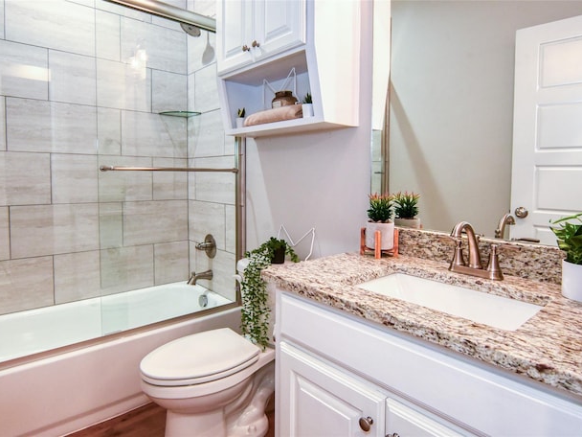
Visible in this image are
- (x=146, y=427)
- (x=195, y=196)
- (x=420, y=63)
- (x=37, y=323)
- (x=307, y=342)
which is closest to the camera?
(x=307, y=342)

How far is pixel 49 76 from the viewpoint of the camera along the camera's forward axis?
2.22 meters

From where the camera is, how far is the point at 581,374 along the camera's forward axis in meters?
0.63

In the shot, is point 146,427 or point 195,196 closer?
point 146,427

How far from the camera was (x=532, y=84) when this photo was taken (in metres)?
1.15

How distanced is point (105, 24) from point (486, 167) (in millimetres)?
2167

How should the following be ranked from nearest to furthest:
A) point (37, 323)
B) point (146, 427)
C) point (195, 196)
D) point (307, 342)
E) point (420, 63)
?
point (307, 342), point (420, 63), point (146, 427), point (37, 323), point (195, 196)

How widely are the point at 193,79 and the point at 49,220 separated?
49.8 inches

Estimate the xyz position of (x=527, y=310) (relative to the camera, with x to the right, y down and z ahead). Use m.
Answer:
(0.63, 0.24, 1.03)

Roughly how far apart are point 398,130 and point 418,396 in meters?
1.00

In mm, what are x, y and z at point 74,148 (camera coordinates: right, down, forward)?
(-1298, -421, 2307)

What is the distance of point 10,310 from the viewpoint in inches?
86.4

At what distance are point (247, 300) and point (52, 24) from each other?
6.33ft

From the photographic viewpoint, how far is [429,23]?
56.0 inches

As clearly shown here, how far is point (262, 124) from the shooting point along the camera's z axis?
1.77 meters

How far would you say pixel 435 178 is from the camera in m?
1.42

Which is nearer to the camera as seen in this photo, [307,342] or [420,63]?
[307,342]

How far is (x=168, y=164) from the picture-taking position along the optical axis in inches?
101

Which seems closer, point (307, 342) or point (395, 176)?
point (307, 342)

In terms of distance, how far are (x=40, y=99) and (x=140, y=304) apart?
131cm

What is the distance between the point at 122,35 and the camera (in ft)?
7.42

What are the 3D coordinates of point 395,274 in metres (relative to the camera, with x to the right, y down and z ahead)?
(0.36, 0.19, 1.33)

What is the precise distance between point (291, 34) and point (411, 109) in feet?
1.77
